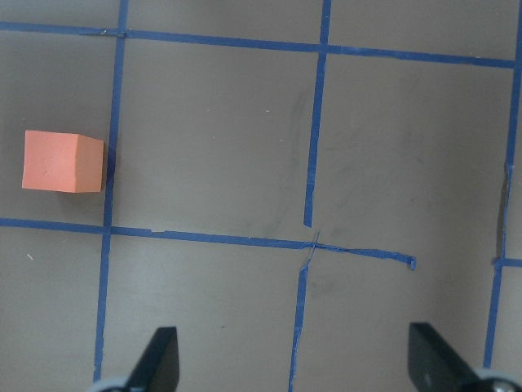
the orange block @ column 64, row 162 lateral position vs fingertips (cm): left: 22.4
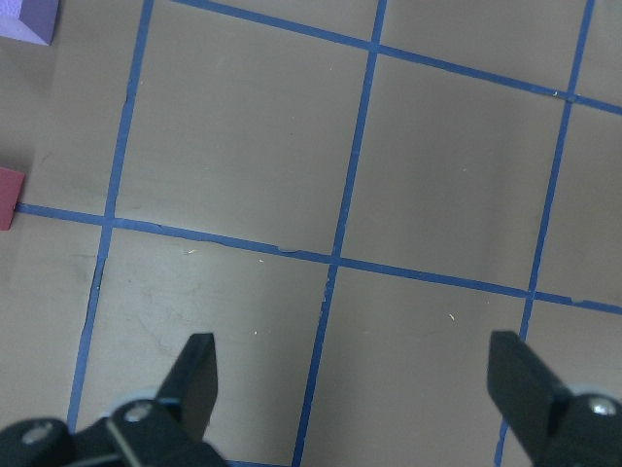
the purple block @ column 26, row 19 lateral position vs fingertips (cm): left: 28.2
